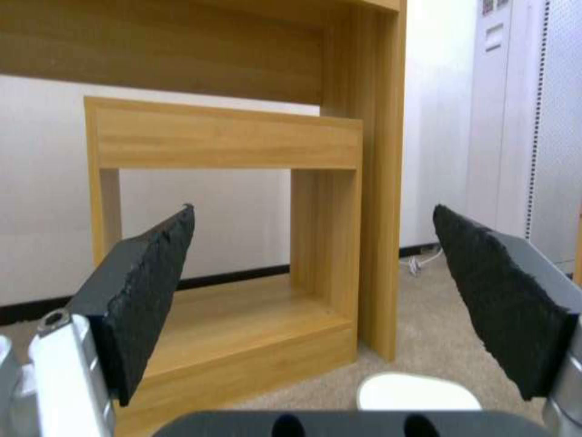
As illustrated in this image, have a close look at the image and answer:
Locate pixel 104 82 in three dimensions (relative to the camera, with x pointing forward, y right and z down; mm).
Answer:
(778, -492, -263)

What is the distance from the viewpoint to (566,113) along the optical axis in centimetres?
112.2

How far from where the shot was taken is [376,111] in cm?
79.2

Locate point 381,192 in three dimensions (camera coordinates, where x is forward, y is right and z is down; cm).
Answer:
(78.8, 24.1, -4.8)

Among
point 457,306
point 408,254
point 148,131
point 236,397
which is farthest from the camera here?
point 408,254

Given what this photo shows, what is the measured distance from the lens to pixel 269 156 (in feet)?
2.025

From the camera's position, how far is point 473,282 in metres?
0.102

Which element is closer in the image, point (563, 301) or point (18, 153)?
point (563, 301)

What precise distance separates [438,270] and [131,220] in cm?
136.0

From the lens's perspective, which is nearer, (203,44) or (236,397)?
(236,397)

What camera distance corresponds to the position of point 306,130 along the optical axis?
2.128 ft

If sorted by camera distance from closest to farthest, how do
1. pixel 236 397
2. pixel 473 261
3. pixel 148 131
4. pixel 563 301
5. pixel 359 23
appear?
pixel 563 301 → pixel 473 261 → pixel 148 131 → pixel 236 397 → pixel 359 23

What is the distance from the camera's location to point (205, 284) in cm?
120.5

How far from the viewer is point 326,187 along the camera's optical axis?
0.848 meters

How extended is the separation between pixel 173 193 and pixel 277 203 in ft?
1.406

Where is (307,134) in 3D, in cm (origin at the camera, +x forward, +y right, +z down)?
(65.0, 3.7, -13.5)

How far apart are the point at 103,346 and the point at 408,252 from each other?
1627 millimetres

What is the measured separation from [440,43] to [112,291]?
68.13 inches

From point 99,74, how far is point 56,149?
1.084ft

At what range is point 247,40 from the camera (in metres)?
0.906

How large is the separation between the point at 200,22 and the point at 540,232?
1.362 metres

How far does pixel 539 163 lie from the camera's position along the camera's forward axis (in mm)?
1101

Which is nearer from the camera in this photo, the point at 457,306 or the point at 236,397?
the point at 236,397
